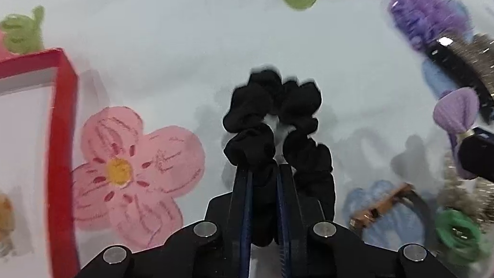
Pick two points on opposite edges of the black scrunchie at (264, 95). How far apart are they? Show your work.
True size ≈ 4.4 cm
Edges: (231, 163), (326, 147)
Apparent size = √((326 - 231)² + (163 - 147)²) = 96 px
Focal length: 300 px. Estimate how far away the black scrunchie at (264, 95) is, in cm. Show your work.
Distance = focal length · true size / apparent size = 300 · 4.4 / 96 = 13.8 cm
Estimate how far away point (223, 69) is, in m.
0.177
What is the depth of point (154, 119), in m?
0.156
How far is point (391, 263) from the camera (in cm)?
6.5
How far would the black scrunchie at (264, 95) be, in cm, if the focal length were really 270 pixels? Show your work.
Distance = focal length · true size / apparent size = 270 · 4.4 / 96 = 12.4 cm
